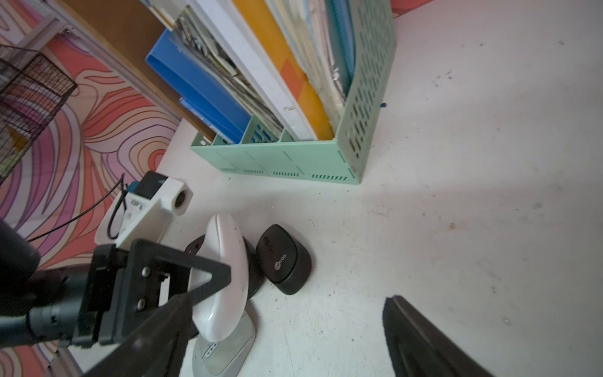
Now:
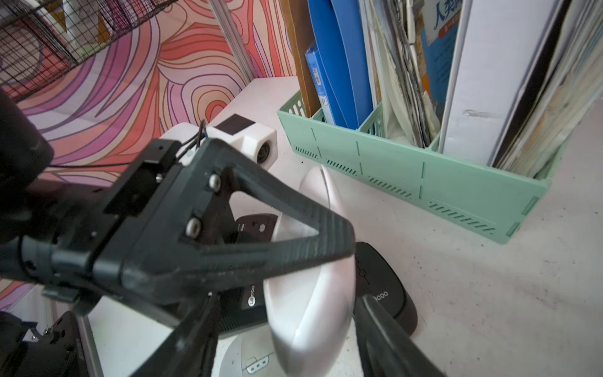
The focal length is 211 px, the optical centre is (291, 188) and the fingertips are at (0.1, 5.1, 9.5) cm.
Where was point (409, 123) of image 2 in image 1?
[272, 123]
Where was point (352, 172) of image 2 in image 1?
[261, 172]
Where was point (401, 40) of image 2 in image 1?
[225, 76]
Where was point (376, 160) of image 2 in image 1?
[264, 159]
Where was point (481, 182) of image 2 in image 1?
[313, 151]
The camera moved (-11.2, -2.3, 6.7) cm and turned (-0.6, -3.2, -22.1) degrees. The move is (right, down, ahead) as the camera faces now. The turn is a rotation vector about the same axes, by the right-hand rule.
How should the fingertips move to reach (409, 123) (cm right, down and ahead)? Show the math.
In image 1: (272, 123)
Lens distortion: small
Without the rotation = (272, 123) rotated by (0.6, 3.2, 22.1) degrees = (310, 120)
Disparity in x = 310 - 409 = -99 px
Pixels from centre = 310 - 291 = 19 px
Depth = (focal length * move right - pixels from centre * move ahead) / disparity = (211 * (-11.2) - 19 * 6.7) / (-99) = (-2363.2 - 127.3) / (-99) = -2490.5 / (-99) = 25.2 cm
Right of the camera ≈ 14.1 cm
Down from the camera ≈ -7.3 cm
From the fingertips = (right, down, depth) - fingertips = (14.1, -7.3, 25.2) - (0.1, 5.1, 9.5) = (14.0, -12.4, 15.7) cm
Would closing now pinch that exact spot? no
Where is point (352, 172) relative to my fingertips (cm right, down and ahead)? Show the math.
In image 1: (261, 172)
Lens distortion: small
Without the rotation = (261, 172) rotated by (0.6, 3.2, 22.1) degrees = (281, 162)
Disparity in x = 281 - 352 = -71 px
Pixels from centre = 281 - 291 = -10 px
Depth = (focal length * move right - pixels from centre * move ahead) / disparity = (211 * (-11.2) - (-10) * 6.7) / (-71) = (-2363.2 - (-67)) / (-71) = -2296.2 / (-71) = 32.3 cm
Right of the camera ≈ 9.3 cm
Down from the camera ≈ -2.3 cm
From the fingertips = (right, down, depth) - fingertips = (9.3, -2.3, 32.3) - (0.1, 5.1, 9.5) = (9.2, -7.4, 22.8) cm
Would closing now pinch that exact spot? no
